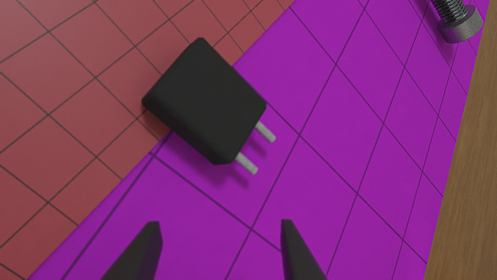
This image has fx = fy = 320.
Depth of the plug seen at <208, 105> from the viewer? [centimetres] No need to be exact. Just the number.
13
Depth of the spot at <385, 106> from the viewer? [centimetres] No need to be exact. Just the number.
23
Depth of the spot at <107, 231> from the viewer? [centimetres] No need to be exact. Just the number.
12
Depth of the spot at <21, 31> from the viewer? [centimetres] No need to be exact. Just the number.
11
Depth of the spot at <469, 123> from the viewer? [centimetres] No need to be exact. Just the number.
185
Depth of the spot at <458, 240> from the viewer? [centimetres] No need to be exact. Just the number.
162
